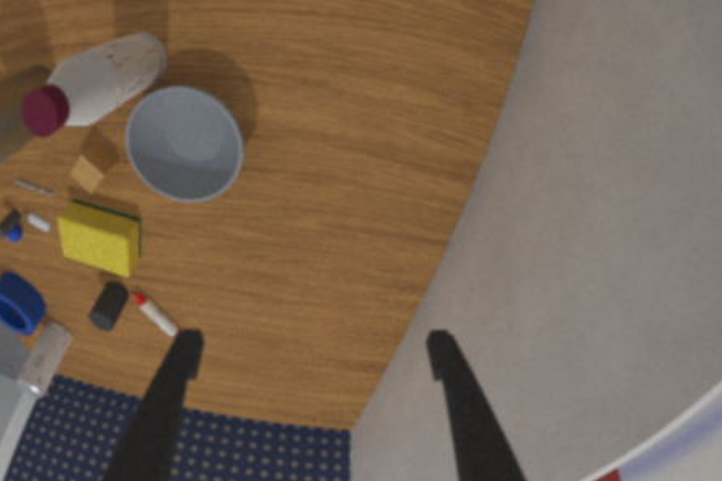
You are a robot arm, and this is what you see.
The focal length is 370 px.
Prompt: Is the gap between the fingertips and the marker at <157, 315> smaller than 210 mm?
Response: no

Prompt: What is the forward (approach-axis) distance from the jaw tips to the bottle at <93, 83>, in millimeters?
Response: 137 mm more.

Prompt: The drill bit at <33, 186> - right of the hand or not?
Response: no

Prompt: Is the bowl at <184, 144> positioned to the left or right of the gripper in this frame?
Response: For the bowl at <184, 144>, it's left.

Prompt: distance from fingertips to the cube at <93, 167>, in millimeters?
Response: It measures 303 mm.

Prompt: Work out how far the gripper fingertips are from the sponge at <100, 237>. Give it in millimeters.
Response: Distance is 331 mm.

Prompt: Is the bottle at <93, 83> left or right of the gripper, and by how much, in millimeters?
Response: Just about 137 mm left.

